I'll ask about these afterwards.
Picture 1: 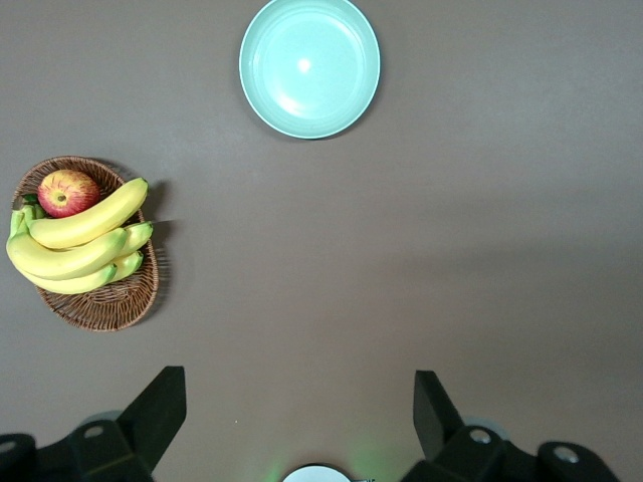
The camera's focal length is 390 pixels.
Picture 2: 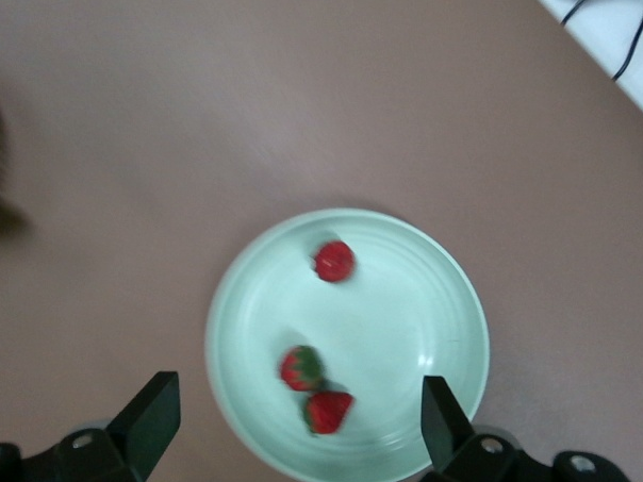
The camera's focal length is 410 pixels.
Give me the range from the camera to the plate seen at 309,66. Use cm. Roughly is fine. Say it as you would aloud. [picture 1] fifty-six centimetres
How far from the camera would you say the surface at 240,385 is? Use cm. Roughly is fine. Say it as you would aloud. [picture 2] thirty-one centimetres
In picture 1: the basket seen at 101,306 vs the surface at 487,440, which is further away the basket seen at 101,306
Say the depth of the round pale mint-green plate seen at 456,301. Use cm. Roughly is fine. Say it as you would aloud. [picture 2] thirty centimetres
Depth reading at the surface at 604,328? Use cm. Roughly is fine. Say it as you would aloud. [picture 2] thirty centimetres
